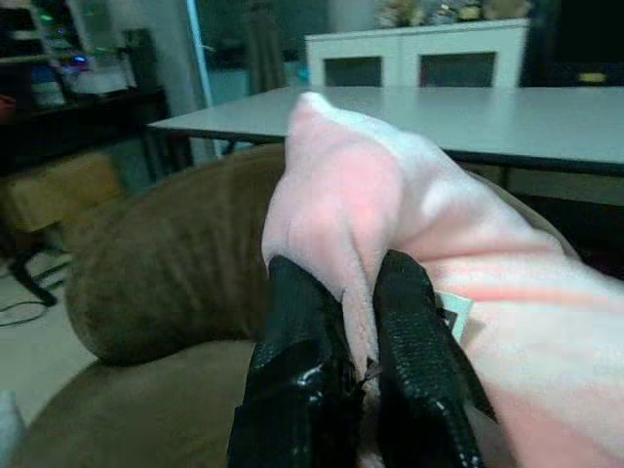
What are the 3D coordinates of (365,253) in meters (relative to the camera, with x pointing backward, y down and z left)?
(-0.071, 0.004, -0.009)

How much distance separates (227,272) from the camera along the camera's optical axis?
0.760 metres

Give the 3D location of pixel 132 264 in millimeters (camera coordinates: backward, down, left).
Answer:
(-720, 62, 329)

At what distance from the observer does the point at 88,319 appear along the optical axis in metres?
0.712

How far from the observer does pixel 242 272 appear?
0.753m

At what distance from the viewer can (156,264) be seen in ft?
2.412

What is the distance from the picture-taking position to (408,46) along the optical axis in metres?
1.288

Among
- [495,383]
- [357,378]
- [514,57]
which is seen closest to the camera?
[357,378]

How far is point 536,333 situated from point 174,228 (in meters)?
0.721

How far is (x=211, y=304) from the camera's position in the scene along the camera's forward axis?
30.59 inches

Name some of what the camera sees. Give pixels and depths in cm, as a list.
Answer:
- small white tag (453,315): 9.2 cm

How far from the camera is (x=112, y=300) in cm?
71.1

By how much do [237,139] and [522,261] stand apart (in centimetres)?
88.9

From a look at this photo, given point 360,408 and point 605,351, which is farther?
point 605,351

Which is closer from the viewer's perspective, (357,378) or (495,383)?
(357,378)

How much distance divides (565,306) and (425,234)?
4.0 centimetres

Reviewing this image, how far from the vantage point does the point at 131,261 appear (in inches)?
28.34

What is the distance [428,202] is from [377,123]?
0.036m
